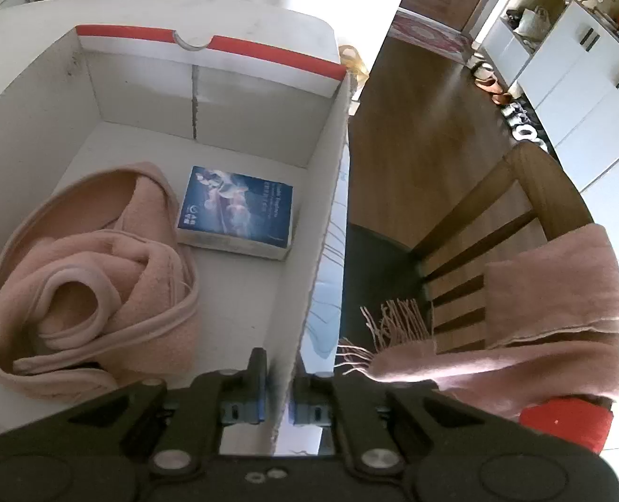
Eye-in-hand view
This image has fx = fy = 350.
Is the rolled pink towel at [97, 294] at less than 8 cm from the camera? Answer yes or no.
No.
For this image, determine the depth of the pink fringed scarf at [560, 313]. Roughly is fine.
~33 cm.
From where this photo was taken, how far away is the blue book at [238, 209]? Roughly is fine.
~22 cm.
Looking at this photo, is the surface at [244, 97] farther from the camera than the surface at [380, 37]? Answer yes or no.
No.
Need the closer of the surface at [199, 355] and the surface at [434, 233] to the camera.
The surface at [199, 355].
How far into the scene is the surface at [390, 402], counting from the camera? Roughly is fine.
~8 cm.
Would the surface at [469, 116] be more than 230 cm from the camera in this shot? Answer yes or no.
No.
